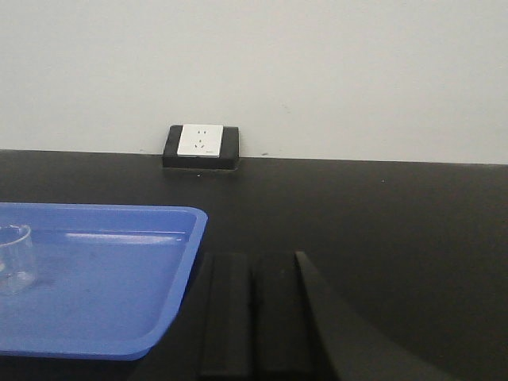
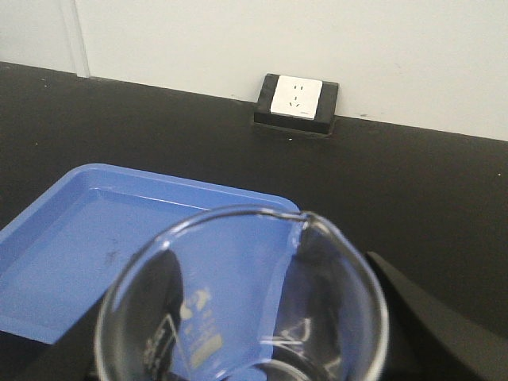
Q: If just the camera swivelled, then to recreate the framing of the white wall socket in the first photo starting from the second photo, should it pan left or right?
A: right
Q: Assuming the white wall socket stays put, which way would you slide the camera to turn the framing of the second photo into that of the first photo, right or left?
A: right
